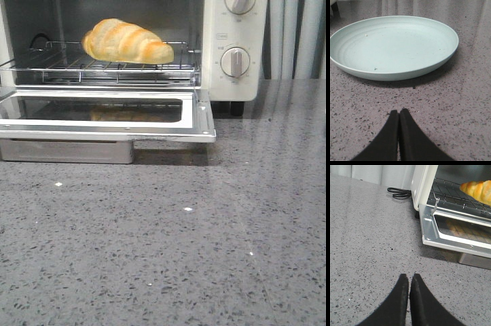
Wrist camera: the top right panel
1. distance camera the pale green plate at pixel (391, 45)
Reply in plain English.
The estimated depth of the pale green plate at pixel (391, 45) from the camera is 0.285 m.
2. whats closer to the camera the surface at (416, 91) or the surface at (415, 126)
Reply in plain English.
Of the surface at (416, 91) and the surface at (415, 126), the lower depth value goes to the surface at (415, 126).
3. Which object lies further away from the lens, the surface at (349, 32) or the surface at (402, 126)? Reply in plain English.
Of the surface at (349, 32) and the surface at (402, 126), the one sitting further away is the surface at (349, 32).
4. Depth to the surface at (427, 75), please. Reply in plain English.
The depth of the surface at (427, 75) is 0.222 m.
5. If you measured from the camera, would the surface at (377, 124) or the surface at (375, 96) be closer? Reply in plain English.
In this photo, of the surface at (377, 124) and the surface at (375, 96), the one closer to the camera is the surface at (377, 124).
6. how far away is the surface at (427, 75) from the pale green plate at pixel (391, 45)
Reply in plain English.
Going straight from the pale green plate at pixel (391, 45) to the surface at (427, 75) covers 0.100 m.
